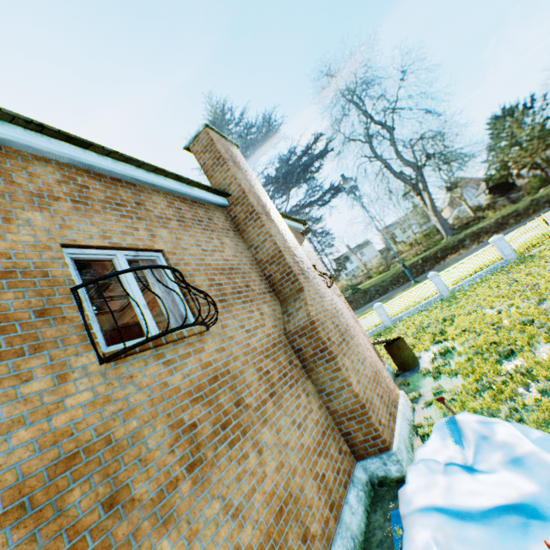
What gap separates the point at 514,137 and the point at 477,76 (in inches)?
556

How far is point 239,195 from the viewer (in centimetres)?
844

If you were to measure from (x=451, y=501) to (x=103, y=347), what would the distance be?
15.0ft

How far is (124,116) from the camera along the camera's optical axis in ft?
216

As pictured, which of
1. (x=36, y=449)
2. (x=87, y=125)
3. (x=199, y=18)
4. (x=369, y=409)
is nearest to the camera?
(x=36, y=449)

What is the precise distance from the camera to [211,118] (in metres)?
70.5

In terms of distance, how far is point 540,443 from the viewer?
11.2 feet

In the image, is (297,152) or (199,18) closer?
(199,18)

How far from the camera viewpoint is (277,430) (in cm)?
502

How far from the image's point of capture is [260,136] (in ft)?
242

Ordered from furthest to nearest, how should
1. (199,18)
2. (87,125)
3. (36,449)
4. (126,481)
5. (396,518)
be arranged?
(87,125), (199,18), (396,518), (126,481), (36,449)

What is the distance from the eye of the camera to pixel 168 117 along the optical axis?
68.9 meters

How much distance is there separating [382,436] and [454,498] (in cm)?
318

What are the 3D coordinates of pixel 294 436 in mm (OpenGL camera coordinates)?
(371, -3111, -5281)

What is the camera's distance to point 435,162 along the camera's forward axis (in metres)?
64.6

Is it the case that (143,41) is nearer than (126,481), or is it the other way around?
(126,481)

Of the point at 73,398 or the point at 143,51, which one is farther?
the point at 143,51

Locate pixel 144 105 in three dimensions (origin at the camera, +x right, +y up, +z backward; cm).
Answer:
(-3119, 4066, -6588)

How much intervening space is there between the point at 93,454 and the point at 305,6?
76405mm

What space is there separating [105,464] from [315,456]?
4003 millimetres

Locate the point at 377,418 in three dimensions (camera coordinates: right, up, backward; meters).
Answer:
(2.41, -3.36, -6.45)

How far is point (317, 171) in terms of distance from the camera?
251 ft

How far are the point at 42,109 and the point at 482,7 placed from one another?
284 feet
